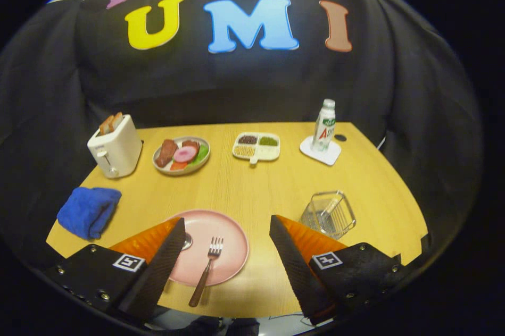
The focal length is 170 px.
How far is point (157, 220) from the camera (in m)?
0.355
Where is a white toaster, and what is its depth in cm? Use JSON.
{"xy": [115, 148], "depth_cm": 43.5}
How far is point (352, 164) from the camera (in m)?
0.451
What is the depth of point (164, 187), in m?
0.451
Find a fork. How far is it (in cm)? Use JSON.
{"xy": [216, 241], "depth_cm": 29.8}
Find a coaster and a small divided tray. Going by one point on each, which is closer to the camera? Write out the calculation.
Coaster: pixel (328, 157), depth: about 48.5 cm
Small divided tray: pixel (257, 151), depth: about 54.2 cm
Depths: 48.5 < 54.2
Closer: coaster
